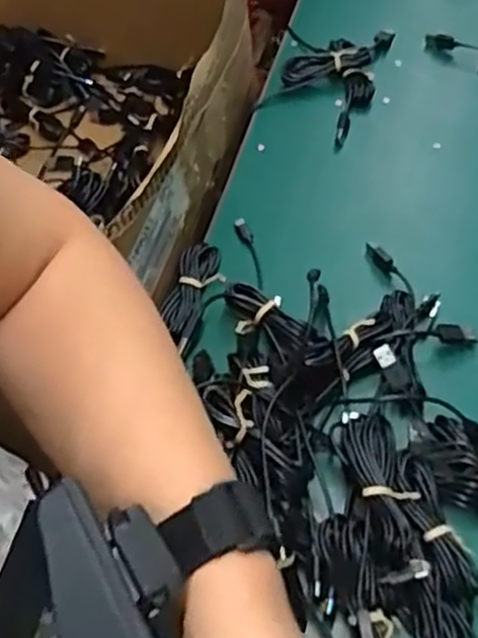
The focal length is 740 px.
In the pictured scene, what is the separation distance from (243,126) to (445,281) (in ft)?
0.847

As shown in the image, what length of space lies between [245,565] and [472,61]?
59.3 centimetres

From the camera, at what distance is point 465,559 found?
0.488m

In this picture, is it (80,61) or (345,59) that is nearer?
(345,59)

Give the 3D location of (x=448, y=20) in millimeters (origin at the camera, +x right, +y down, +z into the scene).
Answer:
(243, -345, 809)

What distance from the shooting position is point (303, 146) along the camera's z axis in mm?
686

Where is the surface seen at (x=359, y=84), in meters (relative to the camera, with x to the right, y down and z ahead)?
(0.118, -0.230, 0.697)

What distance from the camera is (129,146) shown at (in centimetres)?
70.9

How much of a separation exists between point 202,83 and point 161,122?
216mm

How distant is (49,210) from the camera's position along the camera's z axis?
0.326m

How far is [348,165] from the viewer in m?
0.674

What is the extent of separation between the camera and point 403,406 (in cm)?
55.9

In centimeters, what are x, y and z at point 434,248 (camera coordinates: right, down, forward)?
(16.0, -6.0, 60.6)

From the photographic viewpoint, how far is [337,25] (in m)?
0.920

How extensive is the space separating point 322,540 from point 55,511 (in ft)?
0.820

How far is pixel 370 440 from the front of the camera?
0.508 metres

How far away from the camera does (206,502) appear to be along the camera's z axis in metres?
0.289

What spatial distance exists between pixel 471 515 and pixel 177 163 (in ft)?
1.031

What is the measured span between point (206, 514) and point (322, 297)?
32.4 cm
